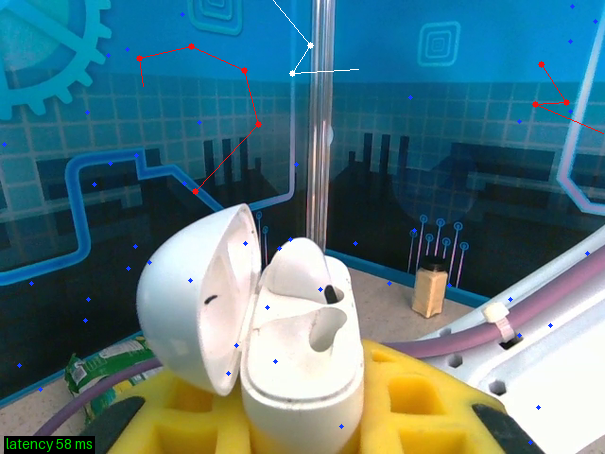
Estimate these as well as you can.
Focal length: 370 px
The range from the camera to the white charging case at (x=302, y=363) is 5.7 centimetres.
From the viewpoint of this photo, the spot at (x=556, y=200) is 63.4 centimetres away.
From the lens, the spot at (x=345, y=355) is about 5.8 centimetres away.
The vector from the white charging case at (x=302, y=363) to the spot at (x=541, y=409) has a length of 11.9 centimetres.
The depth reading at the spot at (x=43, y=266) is 49.6 centimetres.
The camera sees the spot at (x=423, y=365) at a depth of 7.1 centimetres.
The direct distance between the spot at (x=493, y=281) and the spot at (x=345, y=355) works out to 77.8 centimetres.
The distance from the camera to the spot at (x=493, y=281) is 73.3 centimetres.
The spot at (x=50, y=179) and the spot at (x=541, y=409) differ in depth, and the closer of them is the spot at (x=541, y=409).
